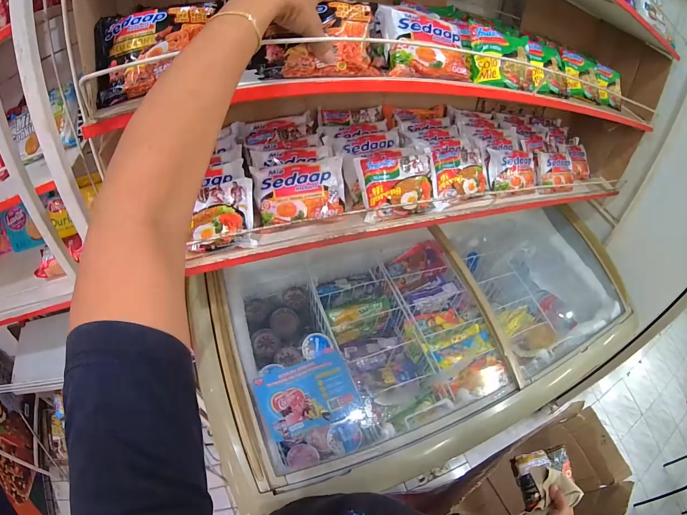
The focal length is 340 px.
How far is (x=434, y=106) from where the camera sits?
0.735 metres

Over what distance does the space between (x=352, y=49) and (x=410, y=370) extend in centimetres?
75.1

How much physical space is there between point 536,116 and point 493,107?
0.179 meters

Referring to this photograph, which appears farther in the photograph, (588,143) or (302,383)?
(588,143)

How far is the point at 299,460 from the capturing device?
66.7 cm

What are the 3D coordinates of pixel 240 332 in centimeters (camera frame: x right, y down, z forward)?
(-21.9, 15.8, 69.1)

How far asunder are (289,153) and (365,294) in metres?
0.549

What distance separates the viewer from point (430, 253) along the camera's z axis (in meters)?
1.020

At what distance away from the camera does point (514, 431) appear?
51.19 inches

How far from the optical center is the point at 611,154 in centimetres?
78.9

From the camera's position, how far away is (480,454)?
1.217 m

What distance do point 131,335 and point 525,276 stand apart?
1116 mm

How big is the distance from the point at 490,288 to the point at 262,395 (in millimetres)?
842

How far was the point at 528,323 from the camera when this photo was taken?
913 mm

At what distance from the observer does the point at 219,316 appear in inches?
23.60

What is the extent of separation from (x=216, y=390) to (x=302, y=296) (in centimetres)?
47.1

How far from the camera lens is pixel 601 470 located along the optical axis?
51.0 cm

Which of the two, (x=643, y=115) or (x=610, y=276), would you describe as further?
(x=610, y=276)

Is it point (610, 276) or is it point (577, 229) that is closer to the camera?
point (610, 276)

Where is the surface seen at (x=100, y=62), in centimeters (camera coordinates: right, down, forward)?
(-26.9, -21.6, 25.9)

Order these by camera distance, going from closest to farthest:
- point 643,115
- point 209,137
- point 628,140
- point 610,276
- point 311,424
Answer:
point 209,137, point 311,424, point 643,115, point 628,140, point 610,276

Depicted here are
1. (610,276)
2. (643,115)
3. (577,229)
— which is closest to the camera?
(643,115)

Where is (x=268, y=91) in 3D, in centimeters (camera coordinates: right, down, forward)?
(-14.6, -31.9, 58.9)
